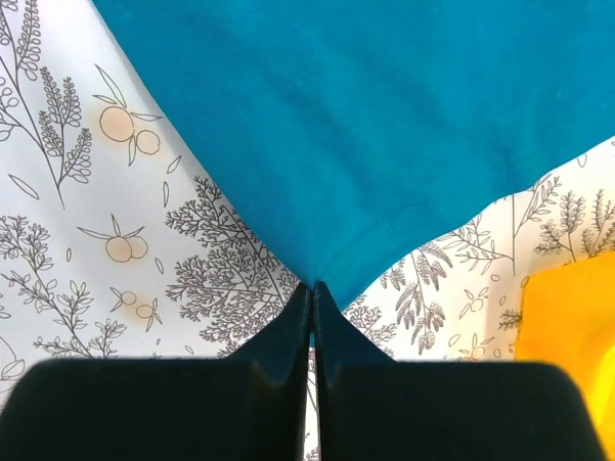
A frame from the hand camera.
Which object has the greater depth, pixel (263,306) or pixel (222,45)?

pixel (263,306)

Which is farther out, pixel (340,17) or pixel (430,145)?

pixel (430,145)

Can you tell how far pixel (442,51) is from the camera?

5.7 inches

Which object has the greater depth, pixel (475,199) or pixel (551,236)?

pixel (551,236)

